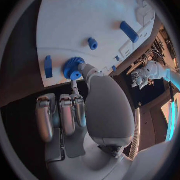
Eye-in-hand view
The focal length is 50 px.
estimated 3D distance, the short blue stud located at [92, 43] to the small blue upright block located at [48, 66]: 7.2 cm
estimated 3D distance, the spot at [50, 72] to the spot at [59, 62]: 3.4 cm
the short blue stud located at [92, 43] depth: 6.5 cm
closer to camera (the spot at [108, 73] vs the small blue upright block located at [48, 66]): The small blue upright block located at [48, 66]
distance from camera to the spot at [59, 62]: 9.0 cm
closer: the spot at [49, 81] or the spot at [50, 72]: The spot at [50, 72]
